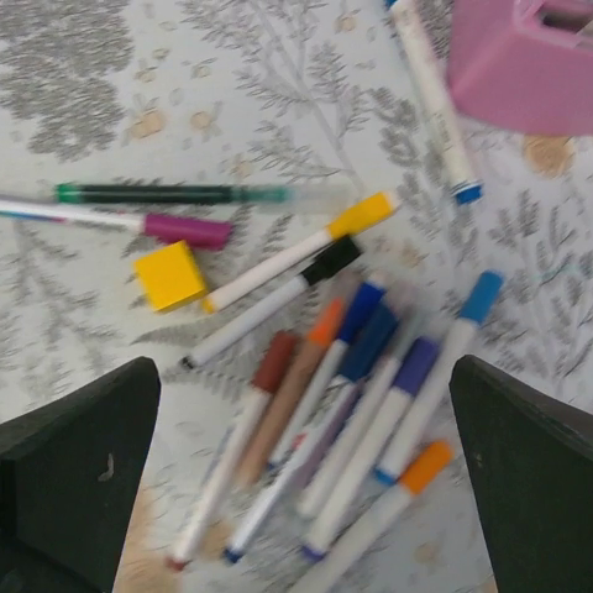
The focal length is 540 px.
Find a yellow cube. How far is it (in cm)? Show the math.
Pixel: (168, 271)
Edges: (158, 250), (182, 304)
Span in pixels = sqrt((182 - 158)**2 + (304 - 250)**2) = 59 px
Physical span ~ 2.7 cm
Depth = focal length * physical span / span in pixels = 540 * 2.7 / 59 = 24.7 cm
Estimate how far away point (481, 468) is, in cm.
12.6
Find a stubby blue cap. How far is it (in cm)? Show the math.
Pixel: (488, 284)
Edges: (471, 319), (494, 272)
Span in pixels = sqrt((494 - 471)**2 + (319 - 272)**2) = 52 px
Physical span ~ 2.8 cm
Depth = focal length * physical span / span in pixels = 540 * 2.8 / 52 = 29.1 cm
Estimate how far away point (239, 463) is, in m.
0.257
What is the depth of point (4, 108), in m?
0.266
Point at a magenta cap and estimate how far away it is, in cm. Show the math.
Pixel: (204, 234)
Edges: (143, 225), (227, 237)
Span in pixels = sqrt((227 - 143)**2 + (237 - 225)**2) = 85 px
Physical span ~ 4.1 cm
Depth = focal length * physical span / span in pixels = 540 * 4.1 / 85 = 26.0 cm
